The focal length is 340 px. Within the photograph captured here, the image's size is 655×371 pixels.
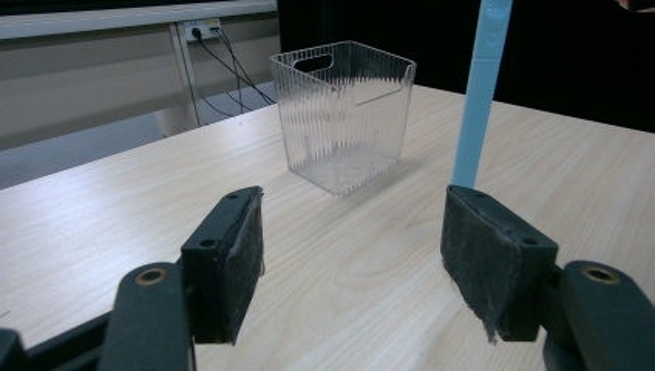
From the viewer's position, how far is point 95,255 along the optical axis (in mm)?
257

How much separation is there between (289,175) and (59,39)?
4.451 ft

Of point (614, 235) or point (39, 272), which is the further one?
point (614, 235)

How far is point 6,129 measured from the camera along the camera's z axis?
120.3cm

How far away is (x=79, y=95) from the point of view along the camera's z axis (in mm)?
1303

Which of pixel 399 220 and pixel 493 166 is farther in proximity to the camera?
pixel 493 166

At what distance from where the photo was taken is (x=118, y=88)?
4.539 feet

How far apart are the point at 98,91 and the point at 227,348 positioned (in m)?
1.515

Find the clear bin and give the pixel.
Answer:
(343, 112)

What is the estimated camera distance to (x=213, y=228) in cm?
7.6

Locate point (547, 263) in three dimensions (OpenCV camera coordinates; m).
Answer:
(0.044, 0.016, 0.067)

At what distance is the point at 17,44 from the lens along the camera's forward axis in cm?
113.5

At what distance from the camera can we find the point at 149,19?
1.333 meters

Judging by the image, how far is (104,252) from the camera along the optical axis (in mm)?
260

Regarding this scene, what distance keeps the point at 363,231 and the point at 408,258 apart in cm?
4.4

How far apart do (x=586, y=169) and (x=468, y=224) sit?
0.354 meters

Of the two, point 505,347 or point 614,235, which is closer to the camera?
point 505,347

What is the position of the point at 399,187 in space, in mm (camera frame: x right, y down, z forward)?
(70, 2, 329)
